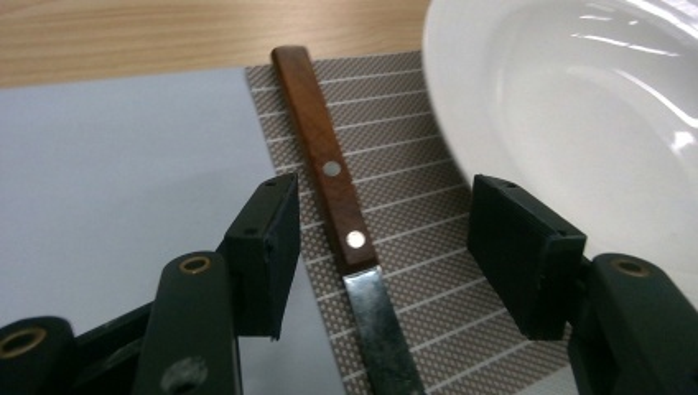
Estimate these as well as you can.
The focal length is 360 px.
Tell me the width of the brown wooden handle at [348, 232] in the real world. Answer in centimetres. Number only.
1.3
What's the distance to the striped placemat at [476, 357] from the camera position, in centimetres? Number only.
12.2
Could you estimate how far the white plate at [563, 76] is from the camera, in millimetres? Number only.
185
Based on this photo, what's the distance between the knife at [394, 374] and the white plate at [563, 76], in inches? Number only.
6.7
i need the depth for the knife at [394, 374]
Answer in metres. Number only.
0.113
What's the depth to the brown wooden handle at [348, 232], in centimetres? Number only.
12.2
